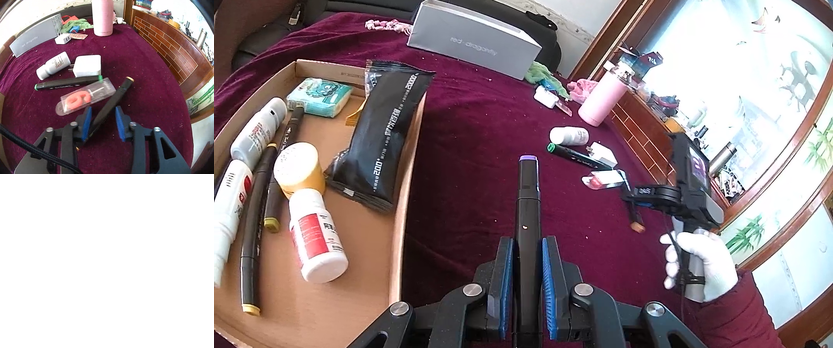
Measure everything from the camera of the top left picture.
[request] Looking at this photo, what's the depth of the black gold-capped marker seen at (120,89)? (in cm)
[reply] about 13.2 centimetres
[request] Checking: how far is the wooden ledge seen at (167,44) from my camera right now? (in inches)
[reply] about 18.8 inches
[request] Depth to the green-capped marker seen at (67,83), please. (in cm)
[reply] about 13.8 centimetres
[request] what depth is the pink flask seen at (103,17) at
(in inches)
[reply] about 7.2 inches
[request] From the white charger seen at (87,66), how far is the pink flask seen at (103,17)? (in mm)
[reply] about 183 millimetres
